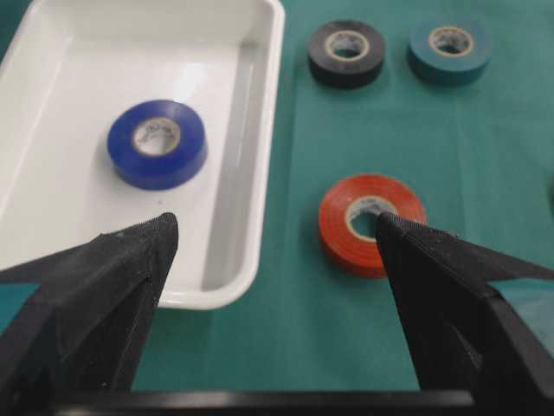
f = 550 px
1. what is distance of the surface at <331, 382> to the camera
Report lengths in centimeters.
roughly 34.4cm
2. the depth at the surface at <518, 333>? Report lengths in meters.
roughly 0.088m
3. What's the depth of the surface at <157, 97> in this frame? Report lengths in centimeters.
roughly 47.5cm
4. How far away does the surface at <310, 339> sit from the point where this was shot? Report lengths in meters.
roughly 0.359m
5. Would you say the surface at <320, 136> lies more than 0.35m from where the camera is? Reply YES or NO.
YES
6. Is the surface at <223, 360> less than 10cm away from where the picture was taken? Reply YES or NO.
NO
